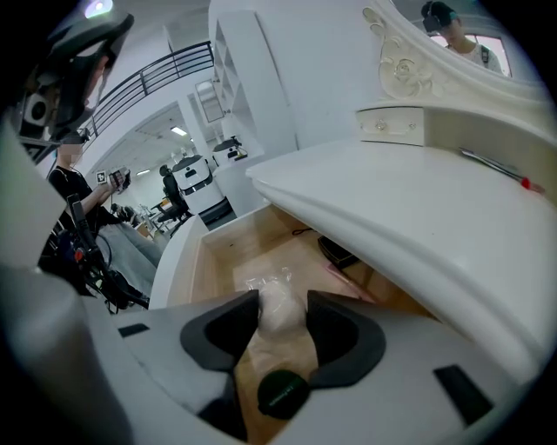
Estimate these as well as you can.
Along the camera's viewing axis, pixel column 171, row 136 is 254.2 centimeters out.
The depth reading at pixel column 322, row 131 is 58.8 centimeters.
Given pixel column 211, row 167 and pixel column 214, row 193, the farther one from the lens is pixel column 211, row 167.
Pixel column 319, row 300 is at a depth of 8.4 centimeters.
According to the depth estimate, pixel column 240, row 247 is 26.4 centimeters from the camera.
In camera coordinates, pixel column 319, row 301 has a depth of 8.2 centimeters.
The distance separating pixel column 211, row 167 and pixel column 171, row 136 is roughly 196.2 centimeters.
